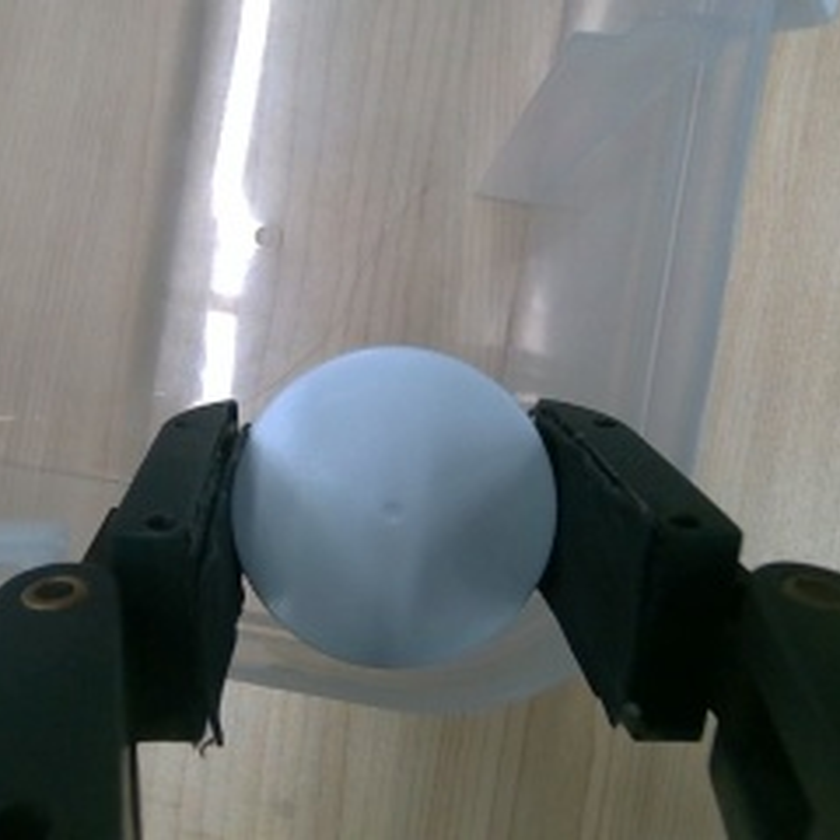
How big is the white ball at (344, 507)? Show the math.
Actual span ~ 3.5 cm
Edge pixels: (232, 507), (554, 507)
Apparent span = 554 - 232 = 322 px
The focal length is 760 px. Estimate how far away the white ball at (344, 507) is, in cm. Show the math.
Distance = focal length * actual span / apparent span = 760 * 3.5 / 322 = 8.3 cm
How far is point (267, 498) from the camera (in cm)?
8.2
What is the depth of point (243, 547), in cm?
8.5
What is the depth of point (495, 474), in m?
0.08
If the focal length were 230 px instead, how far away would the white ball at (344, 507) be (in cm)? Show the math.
Distance = focal length * actual span / apparent span = 230 * 3.5 / 322 = 2.5 cm
